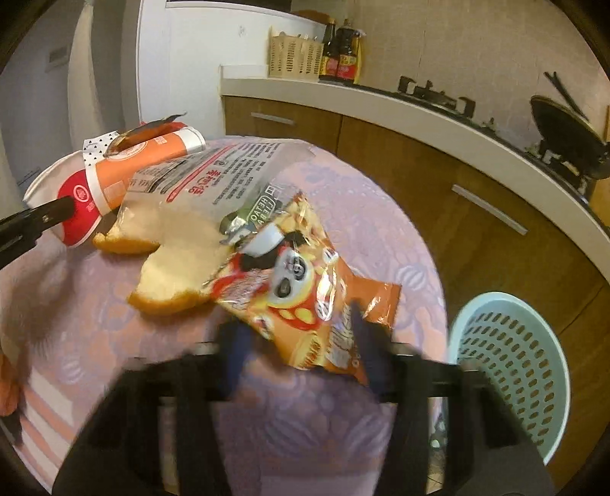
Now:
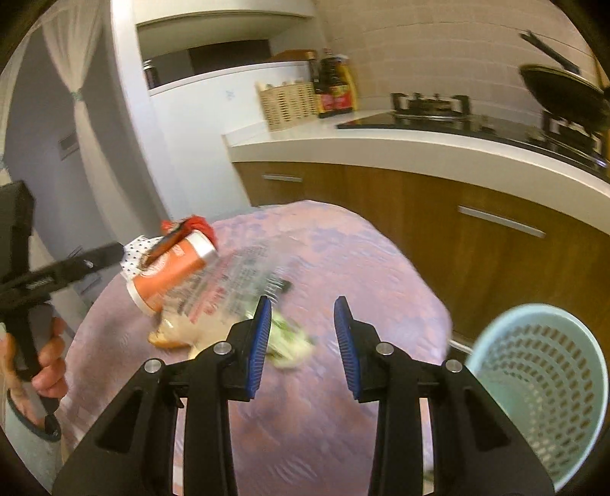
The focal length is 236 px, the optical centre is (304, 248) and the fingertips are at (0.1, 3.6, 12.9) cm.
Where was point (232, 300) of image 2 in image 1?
[228, 182]
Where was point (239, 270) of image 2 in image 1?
[238, 158]
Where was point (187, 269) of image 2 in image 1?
[167, 157]
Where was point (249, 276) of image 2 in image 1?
[250, 165]
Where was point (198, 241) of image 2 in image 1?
[187, 135]
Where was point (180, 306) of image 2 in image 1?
[154, 184]
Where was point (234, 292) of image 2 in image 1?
[231, 175]
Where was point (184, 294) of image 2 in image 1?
[162, 172]
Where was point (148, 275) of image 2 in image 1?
[116, 159]
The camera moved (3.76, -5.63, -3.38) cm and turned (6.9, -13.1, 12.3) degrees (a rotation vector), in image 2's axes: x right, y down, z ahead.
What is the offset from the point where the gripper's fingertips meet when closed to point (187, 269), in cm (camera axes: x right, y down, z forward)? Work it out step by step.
In image 1: (167, 157)
Lens distortion: too large to triangulate
Depth ≈ 23.8 cm
Right of the camera ≈ -12.9 cm
Down from the camera ≈ 2.3 cm
Offset = (right, down, depth) - fingertips = (-12.9, 2.3, 23.8) - (0.1, 3.6, 12.9) = (-13.0, -1.3, 10.9) cm
Is that point where the fingertips would close? no
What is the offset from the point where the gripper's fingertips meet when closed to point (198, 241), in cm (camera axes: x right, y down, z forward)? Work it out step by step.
In image 1: (187, 135)
Lens distortion: too large to triangulate
Depth ≈ 25.5 cm
Right of the camera ≈ -12.3 cm
Down from the camera ≈ -0.8 cm
Offset = (right, down, depth) - fingertips = (-12.3, -0.8, 25.5) - (0.1, 3.6, 12.9) = (-12.4, -4.4, 12.6) cm
Is that point where the fingertips would close? no
